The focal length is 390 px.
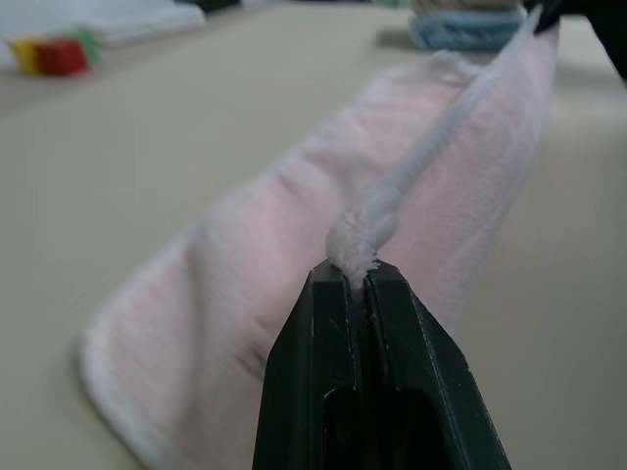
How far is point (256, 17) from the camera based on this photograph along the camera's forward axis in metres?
0.736

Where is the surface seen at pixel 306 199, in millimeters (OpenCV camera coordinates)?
(-5, -22, 229)

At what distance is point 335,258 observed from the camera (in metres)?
0.083

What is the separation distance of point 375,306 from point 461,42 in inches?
22.54

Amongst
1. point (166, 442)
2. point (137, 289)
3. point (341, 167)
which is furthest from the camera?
point (341, 167)

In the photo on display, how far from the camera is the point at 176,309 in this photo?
0.573 feet

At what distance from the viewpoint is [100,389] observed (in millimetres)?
150

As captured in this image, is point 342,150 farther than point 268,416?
Yes

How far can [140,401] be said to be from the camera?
5.71 inches

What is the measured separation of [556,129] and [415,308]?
312 mm

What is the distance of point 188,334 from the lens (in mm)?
164

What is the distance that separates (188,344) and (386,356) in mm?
121

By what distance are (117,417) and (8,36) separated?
664mm

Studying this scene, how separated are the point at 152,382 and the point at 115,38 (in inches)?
26.15

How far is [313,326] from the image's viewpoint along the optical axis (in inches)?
2.63

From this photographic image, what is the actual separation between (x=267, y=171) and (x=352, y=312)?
203mm

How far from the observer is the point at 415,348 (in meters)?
0.063

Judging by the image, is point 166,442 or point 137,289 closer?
point 166,442

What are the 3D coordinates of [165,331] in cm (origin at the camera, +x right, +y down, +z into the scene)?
(-6.5, 4.1, 16.7)

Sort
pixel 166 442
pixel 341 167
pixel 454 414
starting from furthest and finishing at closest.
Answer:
1. pixel 341 167
2. pixel 166 442
3. pixel 454 414

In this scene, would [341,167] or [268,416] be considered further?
[341,167]

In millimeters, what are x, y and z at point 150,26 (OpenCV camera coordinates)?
(-283, -364, 658)

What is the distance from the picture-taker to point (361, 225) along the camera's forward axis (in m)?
0.106
